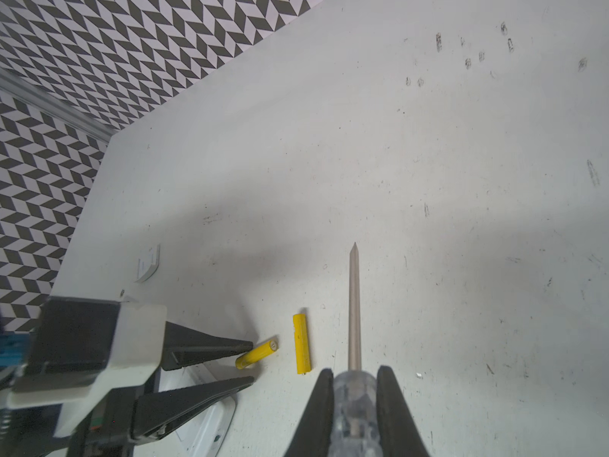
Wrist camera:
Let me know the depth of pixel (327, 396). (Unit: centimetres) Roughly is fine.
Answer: 8 centimetres
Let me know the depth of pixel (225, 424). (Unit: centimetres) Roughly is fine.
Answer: 22 centimetres
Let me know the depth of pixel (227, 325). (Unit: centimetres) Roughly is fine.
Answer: 27 centimetres
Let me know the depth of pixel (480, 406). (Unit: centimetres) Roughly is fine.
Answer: 13 centimetres
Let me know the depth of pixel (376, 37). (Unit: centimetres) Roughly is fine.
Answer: 28 centimetres
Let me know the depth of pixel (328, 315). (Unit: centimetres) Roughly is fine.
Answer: 20 centimetres
